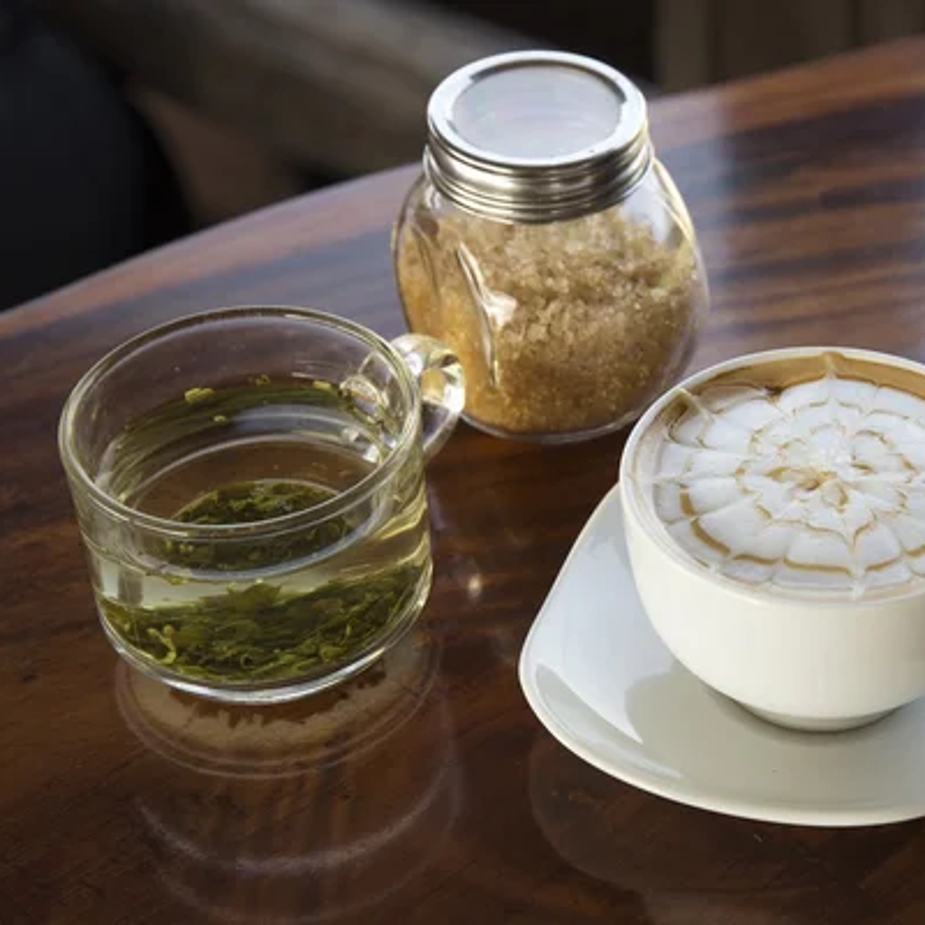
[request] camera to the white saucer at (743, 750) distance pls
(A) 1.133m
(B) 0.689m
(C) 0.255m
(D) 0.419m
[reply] B
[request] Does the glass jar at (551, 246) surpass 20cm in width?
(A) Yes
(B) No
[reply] B
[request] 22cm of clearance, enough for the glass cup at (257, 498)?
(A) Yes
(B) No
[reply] A
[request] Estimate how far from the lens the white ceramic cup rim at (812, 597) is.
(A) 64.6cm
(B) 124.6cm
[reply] A
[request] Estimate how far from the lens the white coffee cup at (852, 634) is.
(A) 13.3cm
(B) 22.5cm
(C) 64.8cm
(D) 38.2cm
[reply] C
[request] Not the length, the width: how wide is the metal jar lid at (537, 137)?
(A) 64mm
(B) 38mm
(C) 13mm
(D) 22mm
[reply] A
